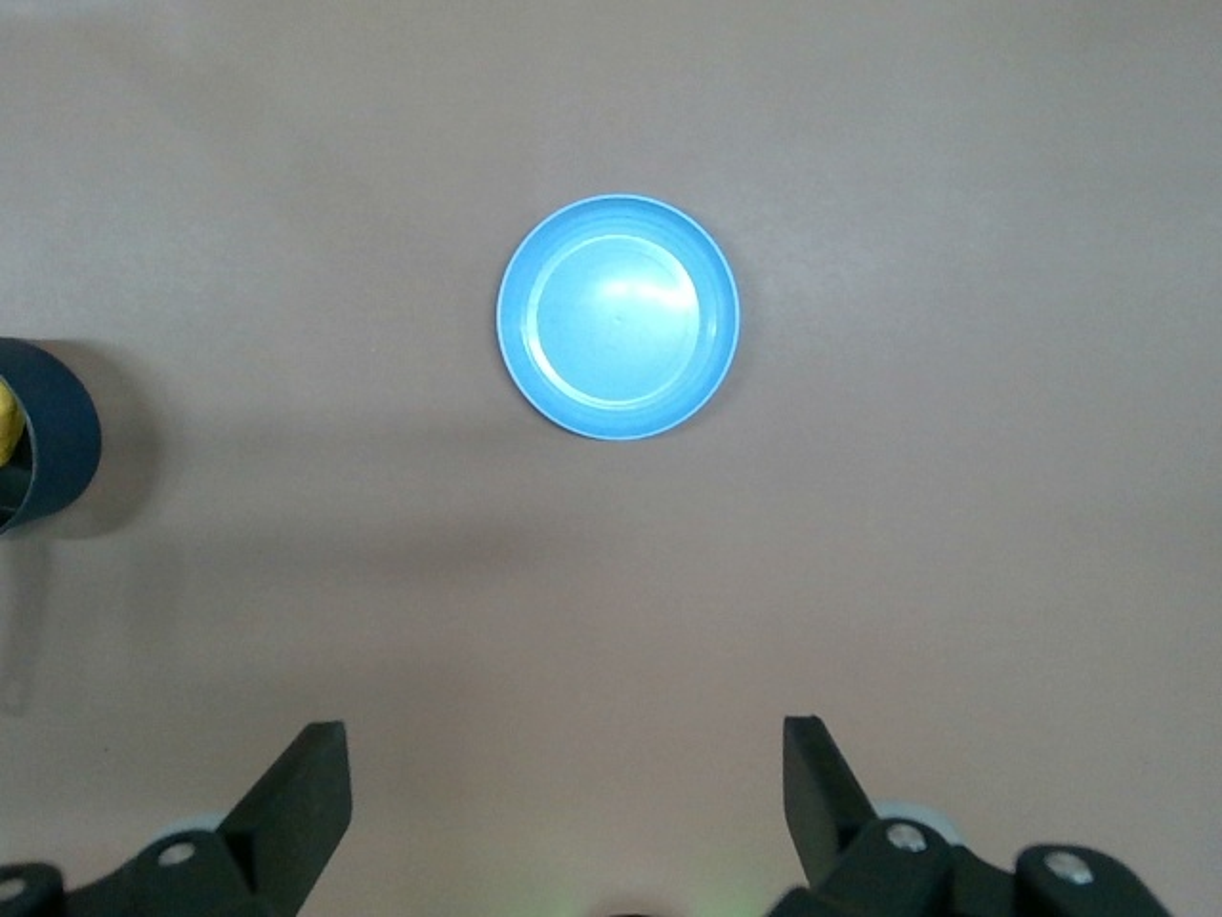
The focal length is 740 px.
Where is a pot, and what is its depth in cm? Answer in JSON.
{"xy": [50, 442], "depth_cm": 56.9}
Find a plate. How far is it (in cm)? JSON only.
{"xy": [619, 321], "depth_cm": 61.6}
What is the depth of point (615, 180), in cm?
60.5
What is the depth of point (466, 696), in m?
0.682
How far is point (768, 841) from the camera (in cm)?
70.7
